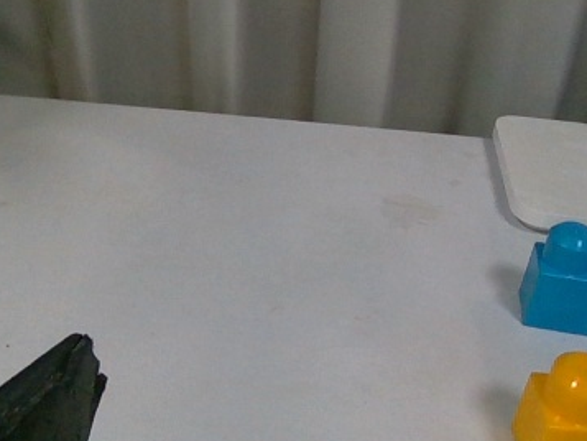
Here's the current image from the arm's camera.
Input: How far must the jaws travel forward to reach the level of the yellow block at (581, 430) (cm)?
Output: The axial distance from the jaws to the yellow block at (581, 430) is 11.3 cm.
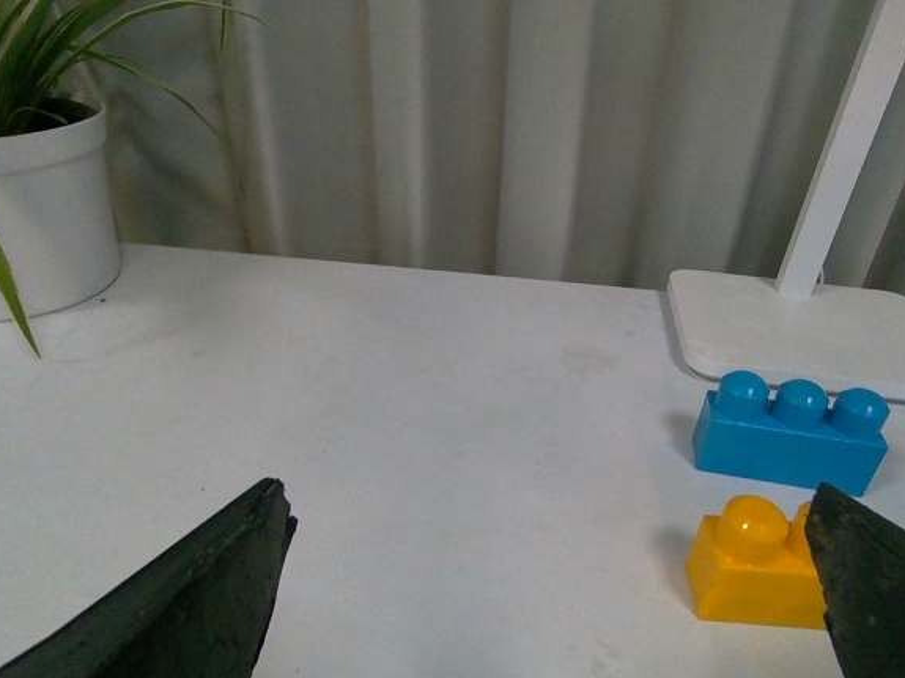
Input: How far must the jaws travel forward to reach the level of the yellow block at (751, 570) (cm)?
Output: The axial distance from the jaws to the yellow block at (751, 570) is 11.2 cm.
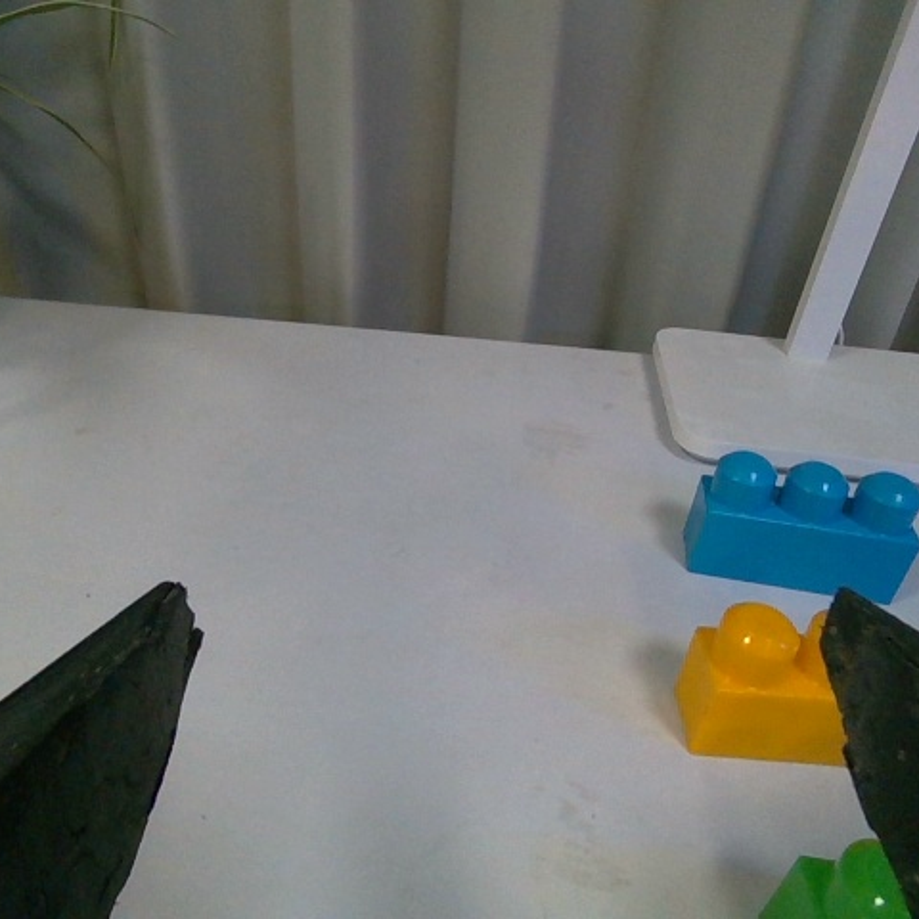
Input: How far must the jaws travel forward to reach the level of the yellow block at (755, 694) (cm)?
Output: The axial distance from the jaws to the yellow block at (755, 694) is 11.3 cm.
